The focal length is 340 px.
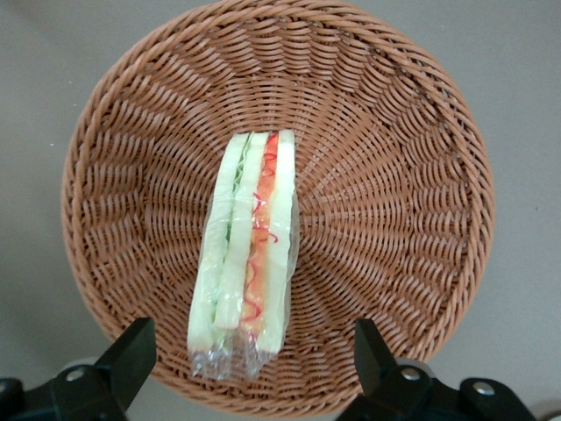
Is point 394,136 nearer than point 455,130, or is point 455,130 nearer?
point 455,130

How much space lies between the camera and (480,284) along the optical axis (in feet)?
0.952

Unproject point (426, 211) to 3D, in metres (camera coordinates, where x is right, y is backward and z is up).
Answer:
(0.110, -0.260, 0.003)

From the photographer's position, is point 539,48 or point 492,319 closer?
point 539,48

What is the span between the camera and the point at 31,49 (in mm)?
265

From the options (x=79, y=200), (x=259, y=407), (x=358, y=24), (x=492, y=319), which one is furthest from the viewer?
(x=492, y=319)

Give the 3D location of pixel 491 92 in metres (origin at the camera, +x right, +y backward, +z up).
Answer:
(0.162, -0.262, 0.095)

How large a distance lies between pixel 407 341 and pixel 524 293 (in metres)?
0.128

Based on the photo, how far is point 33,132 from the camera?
0.908 feet

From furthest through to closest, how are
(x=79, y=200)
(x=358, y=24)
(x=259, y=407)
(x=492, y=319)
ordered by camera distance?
(x=492, y=319) > (x=259, y=407) > (x=79, y=200) > (x=358, y=24)

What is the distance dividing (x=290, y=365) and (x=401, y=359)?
0.088 m

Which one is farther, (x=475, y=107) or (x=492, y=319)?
(x=492, y=319)

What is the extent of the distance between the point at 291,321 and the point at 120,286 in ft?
0.455

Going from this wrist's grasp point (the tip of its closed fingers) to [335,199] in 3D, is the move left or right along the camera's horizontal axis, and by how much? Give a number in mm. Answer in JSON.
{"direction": "right", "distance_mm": 53}

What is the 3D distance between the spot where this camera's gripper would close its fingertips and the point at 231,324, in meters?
0.014

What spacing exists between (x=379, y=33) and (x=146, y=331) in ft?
0.682

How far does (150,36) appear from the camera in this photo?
0.212 m

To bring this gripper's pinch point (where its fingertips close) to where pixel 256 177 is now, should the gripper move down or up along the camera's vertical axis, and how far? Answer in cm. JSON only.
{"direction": "up", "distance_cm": 7.6}

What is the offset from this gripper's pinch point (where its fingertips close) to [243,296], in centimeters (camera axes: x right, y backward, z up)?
(-0.8, -1.0, 1.1)

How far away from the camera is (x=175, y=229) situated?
0.900ft

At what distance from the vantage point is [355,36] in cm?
21.2

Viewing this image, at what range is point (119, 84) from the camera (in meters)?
0.216

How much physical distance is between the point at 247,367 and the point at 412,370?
3.69 inches

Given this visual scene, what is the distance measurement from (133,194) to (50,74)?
0.115m

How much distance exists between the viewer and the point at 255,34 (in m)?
0.221

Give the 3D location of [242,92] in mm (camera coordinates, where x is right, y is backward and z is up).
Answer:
(-30, -255, 92)

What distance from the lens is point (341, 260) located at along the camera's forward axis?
0.903 feet
